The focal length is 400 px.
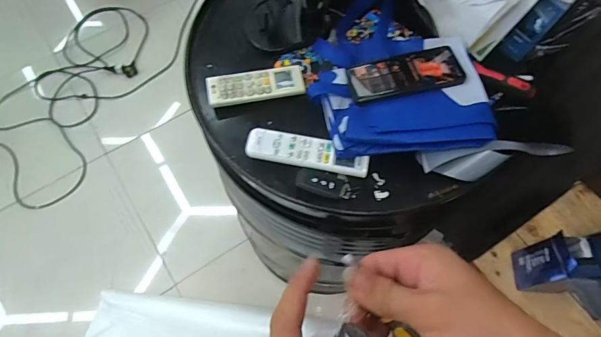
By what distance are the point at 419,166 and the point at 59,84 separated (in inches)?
63.80

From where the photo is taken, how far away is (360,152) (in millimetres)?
564

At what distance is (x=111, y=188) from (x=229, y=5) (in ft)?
3.435

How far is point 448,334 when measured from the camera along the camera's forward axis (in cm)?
22.9

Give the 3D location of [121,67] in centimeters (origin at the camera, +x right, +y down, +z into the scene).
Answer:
(-77.5, -44.1, 173.6)

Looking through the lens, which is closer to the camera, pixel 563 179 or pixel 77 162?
pixel 563 179

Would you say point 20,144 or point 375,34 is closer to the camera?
point 375,34

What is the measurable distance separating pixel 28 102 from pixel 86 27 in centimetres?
42.6

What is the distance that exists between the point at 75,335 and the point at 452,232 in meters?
1.344

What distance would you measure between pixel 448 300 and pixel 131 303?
1.299 metres

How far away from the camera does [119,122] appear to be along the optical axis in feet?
5.547

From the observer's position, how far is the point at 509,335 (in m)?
0.222

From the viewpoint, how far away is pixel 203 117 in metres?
0.622

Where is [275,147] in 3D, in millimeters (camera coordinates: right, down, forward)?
(-37, -31, 585)

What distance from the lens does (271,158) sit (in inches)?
22.96

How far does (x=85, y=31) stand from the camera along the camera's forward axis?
180.1cm

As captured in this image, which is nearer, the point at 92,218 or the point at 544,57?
the point at 544,57

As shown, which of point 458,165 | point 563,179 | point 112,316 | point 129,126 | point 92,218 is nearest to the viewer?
point 458,165

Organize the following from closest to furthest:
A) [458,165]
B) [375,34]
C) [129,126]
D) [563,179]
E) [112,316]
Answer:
[458,165]
[375,34]
[563,179]
[112,316]
[129,126]

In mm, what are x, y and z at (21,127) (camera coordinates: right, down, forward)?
(-1102, -161, 1577)

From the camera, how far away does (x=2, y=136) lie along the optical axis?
1.557 meters

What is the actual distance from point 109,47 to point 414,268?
74.70 inches

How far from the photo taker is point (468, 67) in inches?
23.59
